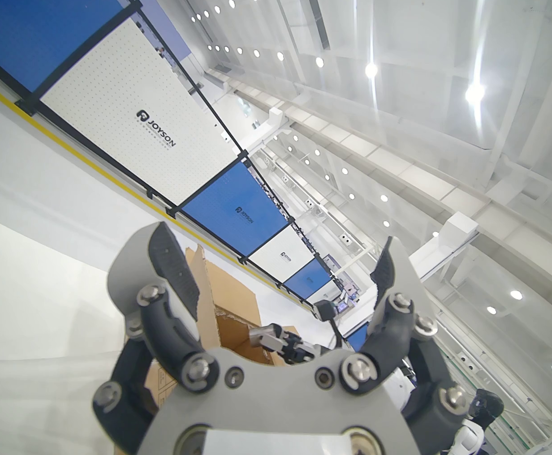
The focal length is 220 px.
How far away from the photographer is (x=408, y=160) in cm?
841.3

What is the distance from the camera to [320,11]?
698.3cm

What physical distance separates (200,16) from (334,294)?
13305mm

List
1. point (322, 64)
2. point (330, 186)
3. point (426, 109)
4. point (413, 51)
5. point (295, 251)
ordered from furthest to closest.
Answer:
1. point (330, 186)
2. point (322, 64)
3. point (426, 109)
4. point (413, 51)
5. point (295, 251)

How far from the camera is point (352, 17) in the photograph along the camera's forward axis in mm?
6454

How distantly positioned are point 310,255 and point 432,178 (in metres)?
6.551

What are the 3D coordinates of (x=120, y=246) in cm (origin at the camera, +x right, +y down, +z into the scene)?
(-114.2, 13.6, 155.0)

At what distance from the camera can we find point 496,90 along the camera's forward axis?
214.80 inches

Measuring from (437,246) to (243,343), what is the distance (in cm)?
916.1

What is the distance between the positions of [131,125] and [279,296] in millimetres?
3791

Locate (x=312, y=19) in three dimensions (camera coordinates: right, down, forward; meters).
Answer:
(1.288, -7.394, 7.178)

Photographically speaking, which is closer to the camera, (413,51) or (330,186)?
(413,51)

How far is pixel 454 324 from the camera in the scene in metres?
8.516

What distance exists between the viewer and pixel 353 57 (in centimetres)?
742.7

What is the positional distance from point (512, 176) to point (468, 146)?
195.7 centimetres

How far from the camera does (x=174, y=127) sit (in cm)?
208.9

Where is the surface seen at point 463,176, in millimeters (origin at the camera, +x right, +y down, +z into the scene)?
(7032, -1928, 7573)

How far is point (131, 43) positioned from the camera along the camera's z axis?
61.81 inches

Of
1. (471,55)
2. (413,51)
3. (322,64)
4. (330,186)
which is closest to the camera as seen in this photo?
(471,55)

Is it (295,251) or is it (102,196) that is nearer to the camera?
(102,196)

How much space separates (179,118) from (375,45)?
26.598 feet

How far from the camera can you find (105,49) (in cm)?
152.1

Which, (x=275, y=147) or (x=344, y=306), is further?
(x=275, y=147)
